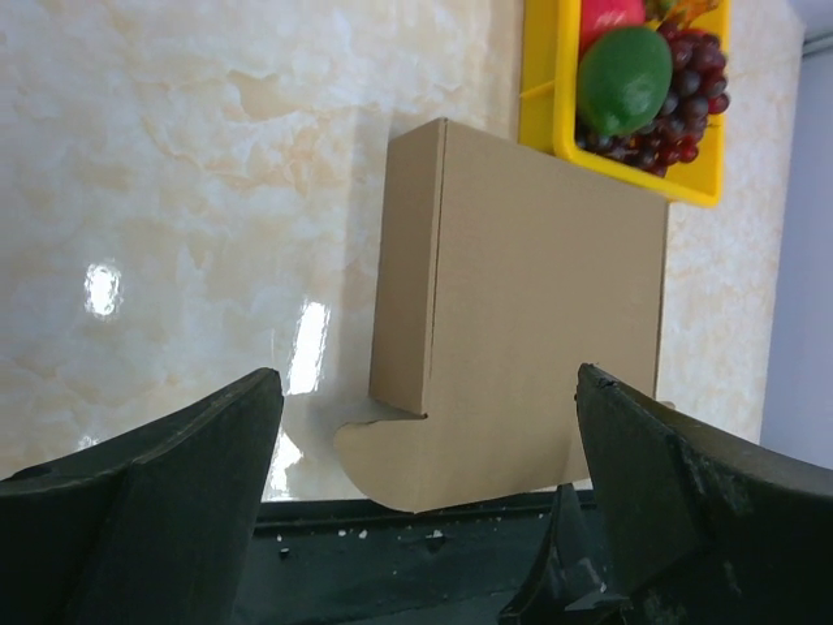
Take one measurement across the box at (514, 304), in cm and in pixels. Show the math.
Real span ≈ 23.9 cm
Edge pixels: (479, 498), (542, 154)
Span in pixels = √((542 − 479)² + (498 − 154)²) = 350 px
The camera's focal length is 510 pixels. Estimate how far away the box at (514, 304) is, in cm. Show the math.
Depth = focal length × real span / span in pixels = 510 × 23.9 / 350 = 34.8 cm
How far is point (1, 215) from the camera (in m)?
0.236
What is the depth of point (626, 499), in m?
0.109
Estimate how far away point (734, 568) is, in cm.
7.1
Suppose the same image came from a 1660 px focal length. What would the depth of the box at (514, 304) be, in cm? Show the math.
Depth = focal length × real span / span in pixels = 1660 × 23.9 / 350 = 113.4 cm
